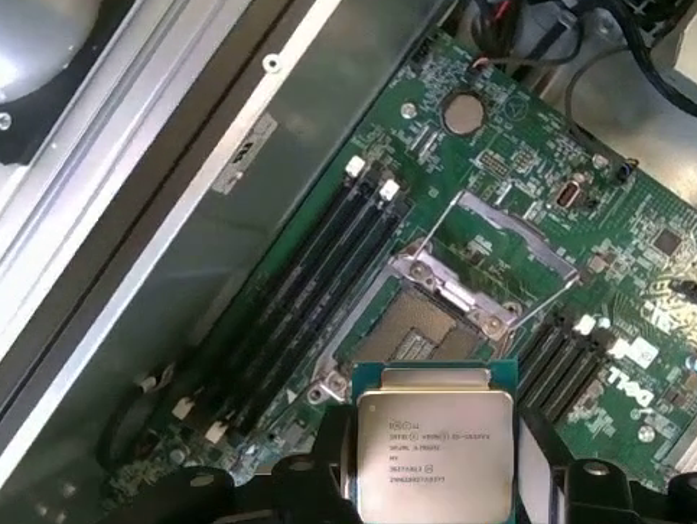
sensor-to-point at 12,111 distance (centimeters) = 33
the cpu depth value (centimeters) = 14
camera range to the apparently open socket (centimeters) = 28
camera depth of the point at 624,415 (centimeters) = 28
